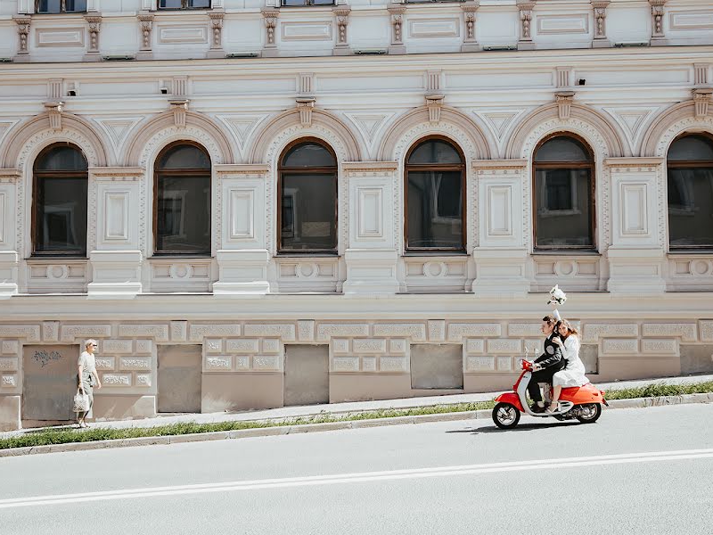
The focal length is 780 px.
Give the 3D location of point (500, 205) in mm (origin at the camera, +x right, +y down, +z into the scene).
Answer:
(2983, -1284, 16176)

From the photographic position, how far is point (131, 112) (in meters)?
17.0

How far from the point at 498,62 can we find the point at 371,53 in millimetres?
2680

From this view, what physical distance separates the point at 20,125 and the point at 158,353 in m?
5.81

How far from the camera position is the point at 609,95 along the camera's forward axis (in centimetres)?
1614

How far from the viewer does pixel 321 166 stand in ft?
55.3

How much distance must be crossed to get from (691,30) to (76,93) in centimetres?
1307

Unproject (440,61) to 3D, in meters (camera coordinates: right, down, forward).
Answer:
(1.76, -4.32, 16.37)

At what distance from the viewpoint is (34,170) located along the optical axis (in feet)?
56.7

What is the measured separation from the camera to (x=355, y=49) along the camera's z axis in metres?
16.6

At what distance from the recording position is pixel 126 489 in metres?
8.62

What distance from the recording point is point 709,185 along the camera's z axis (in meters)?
16.3

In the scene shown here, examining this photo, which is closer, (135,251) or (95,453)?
(95,453)

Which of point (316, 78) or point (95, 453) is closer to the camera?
point (95, 453)

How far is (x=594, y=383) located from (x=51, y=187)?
40.6ft

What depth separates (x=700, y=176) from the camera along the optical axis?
641 inches

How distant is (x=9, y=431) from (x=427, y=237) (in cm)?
971

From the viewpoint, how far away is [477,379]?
15942 mm

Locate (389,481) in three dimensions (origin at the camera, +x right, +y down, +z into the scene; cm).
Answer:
(35, 227, 832)

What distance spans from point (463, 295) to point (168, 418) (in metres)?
6.57
